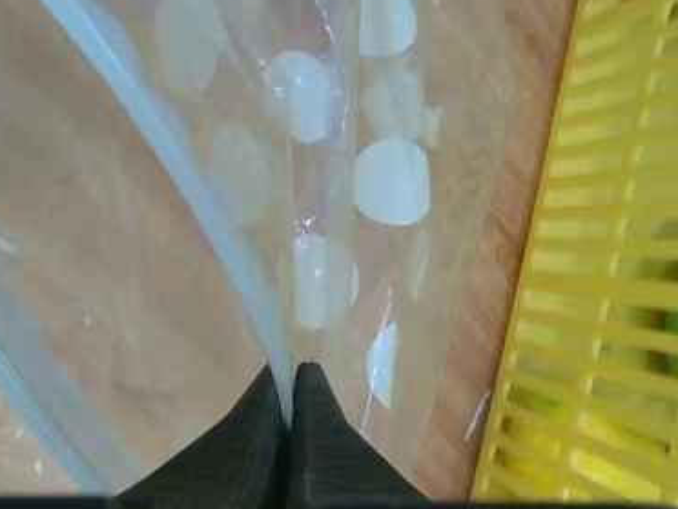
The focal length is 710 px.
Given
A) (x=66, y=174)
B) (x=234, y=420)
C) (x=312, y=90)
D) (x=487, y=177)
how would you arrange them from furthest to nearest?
(x=487, y=177)
(x=312, y=90)
(x=66, y=174)
(x=234, y=420)

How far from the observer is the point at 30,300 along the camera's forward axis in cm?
24.4

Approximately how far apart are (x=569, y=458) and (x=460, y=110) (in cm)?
15.8

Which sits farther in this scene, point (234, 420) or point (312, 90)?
point (312, 90)

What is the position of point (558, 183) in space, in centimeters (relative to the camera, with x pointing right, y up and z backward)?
(9.9, 3.2, -32.3)

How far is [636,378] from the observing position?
0.834 ft

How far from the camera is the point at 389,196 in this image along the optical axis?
31.0cm

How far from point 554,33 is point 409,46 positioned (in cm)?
8.6

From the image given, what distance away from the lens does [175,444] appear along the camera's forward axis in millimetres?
269

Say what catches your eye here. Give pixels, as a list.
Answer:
- clear zip-top bag (294,130)

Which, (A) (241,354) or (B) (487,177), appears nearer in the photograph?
(A) (241,354)

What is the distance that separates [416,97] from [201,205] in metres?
0.109

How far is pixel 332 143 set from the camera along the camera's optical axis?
295mm

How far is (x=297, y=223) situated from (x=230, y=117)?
0.049 m

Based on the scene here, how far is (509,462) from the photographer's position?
309 mm

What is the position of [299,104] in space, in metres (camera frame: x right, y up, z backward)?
(-0.016, 0.060, -0.289)

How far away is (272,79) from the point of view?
283 millimetres

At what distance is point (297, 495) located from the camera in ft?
0.264
